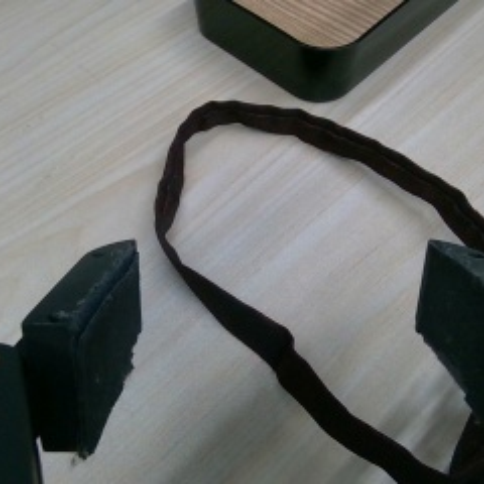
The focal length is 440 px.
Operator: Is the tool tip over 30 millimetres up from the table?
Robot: yes
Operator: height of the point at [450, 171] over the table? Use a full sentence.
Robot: Relative to the table, the height of the point at [450, 171] is 0 millimetres.
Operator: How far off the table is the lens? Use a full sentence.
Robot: The camera is 155 millimetres above the table.
